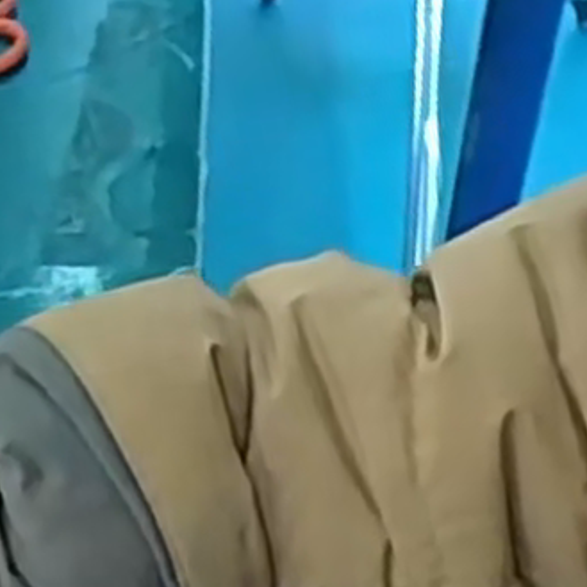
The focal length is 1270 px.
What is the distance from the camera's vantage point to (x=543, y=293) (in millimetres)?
329

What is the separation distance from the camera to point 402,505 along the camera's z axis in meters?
0.320

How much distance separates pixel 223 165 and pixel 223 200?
5.8cm

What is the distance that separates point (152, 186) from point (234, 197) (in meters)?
1.597

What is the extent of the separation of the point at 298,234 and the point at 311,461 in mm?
1858

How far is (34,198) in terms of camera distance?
56.0 cm

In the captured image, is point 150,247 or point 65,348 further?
point 150,247

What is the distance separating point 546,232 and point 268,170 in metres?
1.804

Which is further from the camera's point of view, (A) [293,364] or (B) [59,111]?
(B) [59,111]

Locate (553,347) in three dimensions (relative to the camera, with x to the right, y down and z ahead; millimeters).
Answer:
(63, 14, 321)

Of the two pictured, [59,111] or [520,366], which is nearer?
[520,366]

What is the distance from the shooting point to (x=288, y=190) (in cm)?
214.7

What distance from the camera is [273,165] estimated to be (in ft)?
6.988

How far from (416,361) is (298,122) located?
1793 mm

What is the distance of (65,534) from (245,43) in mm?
1785

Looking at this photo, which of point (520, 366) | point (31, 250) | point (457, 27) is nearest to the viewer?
point (520, 366)

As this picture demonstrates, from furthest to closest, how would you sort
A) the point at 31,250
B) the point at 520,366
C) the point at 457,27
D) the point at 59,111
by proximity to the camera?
the point at 457,27, the point at 59,111, the point at 31,250, the point at 520,366

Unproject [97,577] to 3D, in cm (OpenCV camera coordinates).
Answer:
(-4.7, 6.9, 30.2)

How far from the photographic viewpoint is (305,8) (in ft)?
6.489

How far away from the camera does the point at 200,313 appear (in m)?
0.337

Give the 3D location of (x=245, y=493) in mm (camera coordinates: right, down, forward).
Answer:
(-12, 49, 313)

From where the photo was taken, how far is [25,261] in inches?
20.63

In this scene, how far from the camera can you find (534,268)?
335 mm
